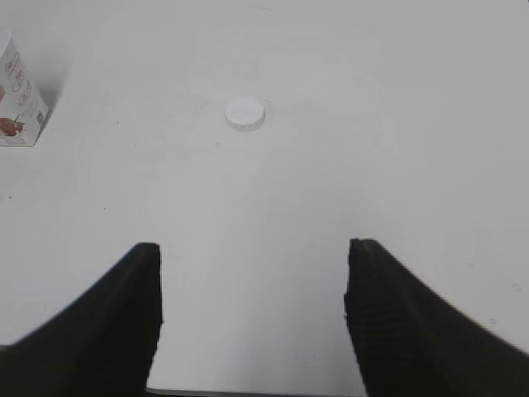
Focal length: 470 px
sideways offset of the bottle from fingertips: Left 8 inches.
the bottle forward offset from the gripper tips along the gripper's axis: 12 inches.
